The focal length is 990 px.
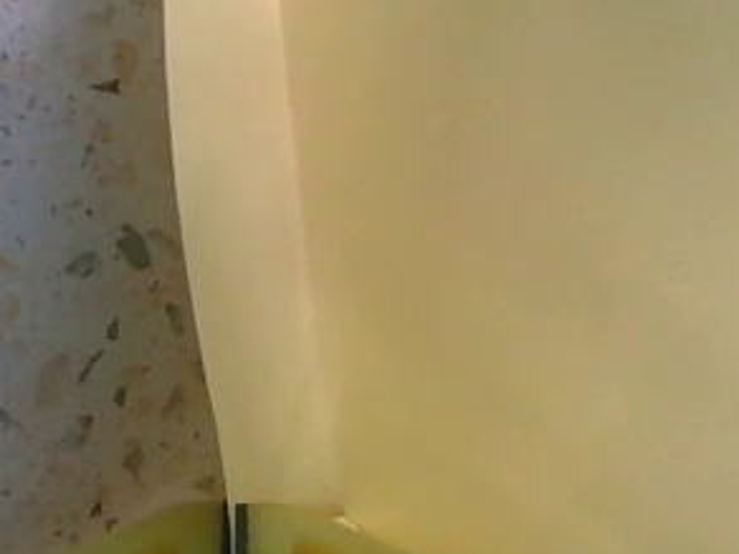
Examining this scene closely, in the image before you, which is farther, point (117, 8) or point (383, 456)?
point (383, 456)

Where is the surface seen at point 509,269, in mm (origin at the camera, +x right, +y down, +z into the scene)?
(14, -1, 106)

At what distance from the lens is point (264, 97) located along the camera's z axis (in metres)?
0.101

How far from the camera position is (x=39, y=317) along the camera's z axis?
0.290 ft

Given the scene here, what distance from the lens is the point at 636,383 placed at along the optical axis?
109 millimetres

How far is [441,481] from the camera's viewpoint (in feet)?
0.372

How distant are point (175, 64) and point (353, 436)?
0.151 feet

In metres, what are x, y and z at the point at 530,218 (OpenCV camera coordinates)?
(0.016, -0.006, 0.105)

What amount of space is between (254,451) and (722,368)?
0.049 meters

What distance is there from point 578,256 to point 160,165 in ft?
0.143

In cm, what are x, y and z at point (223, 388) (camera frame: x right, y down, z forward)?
(-1.6, 1.2, 10.5)

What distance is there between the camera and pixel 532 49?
10.0cm

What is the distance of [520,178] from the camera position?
104mm

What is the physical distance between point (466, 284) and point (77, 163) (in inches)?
1.68

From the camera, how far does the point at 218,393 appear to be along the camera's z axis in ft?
0.345

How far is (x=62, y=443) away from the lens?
3.65 inches

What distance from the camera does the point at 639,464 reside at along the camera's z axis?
112mm

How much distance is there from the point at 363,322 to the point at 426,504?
0.073 feet
